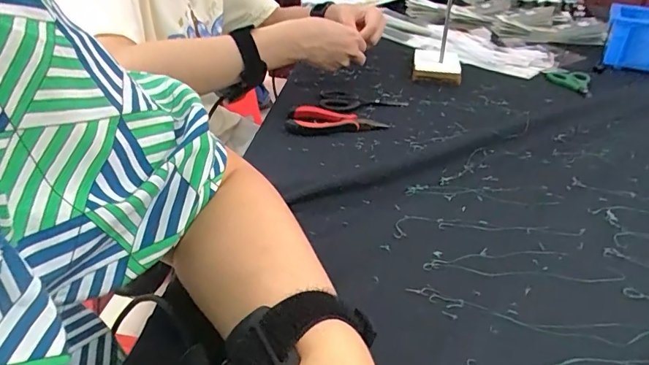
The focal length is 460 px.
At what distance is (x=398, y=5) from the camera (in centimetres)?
103.8

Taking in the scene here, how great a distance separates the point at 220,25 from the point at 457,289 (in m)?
0.69

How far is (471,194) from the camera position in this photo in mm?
445

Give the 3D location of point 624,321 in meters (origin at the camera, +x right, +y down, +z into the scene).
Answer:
(0.208, 0.096, 0.318)

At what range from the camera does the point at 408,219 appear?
0.40 metres

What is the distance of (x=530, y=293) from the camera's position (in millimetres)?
337

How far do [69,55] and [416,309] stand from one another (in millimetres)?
262

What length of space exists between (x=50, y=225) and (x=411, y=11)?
35.09 inches

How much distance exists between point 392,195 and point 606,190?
21.1cm

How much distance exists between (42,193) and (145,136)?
5.9cm

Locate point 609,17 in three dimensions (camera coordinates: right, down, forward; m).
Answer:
(0.470, -0.273, 0.756)

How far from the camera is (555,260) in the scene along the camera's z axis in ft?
1.21

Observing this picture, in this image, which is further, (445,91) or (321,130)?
(445,91)

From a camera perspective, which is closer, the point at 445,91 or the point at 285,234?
the point at 285,234

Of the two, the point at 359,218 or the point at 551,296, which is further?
the point at 359,218

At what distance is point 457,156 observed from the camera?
48.8 cm

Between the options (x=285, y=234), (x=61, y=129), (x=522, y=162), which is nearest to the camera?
(x=61, y=129)

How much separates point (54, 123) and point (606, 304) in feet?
1.20

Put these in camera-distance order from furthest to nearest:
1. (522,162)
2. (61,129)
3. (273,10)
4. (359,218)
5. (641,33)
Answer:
(273,10)
(641,33)
(522,162)
(359,218)
(61,129)

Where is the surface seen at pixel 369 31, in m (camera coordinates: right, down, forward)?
(0.067, -0.228, 0.689)

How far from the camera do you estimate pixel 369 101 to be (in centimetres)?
60.5

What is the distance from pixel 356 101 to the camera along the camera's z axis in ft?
1.94

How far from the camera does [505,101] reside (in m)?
0.62
